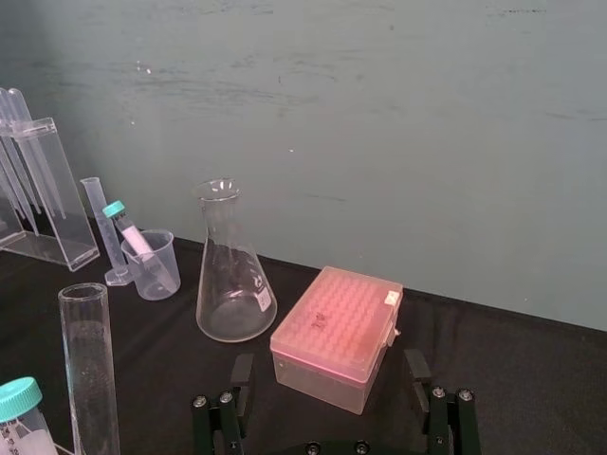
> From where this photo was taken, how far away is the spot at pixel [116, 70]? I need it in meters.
0.792 m
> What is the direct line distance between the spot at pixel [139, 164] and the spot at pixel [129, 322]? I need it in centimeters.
59.9 cm
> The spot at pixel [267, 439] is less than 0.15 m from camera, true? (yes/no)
no
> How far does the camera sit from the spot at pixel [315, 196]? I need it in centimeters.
73.2 cm
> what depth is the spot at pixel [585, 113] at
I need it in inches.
19.3 in
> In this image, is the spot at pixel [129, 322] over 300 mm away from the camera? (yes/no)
yes
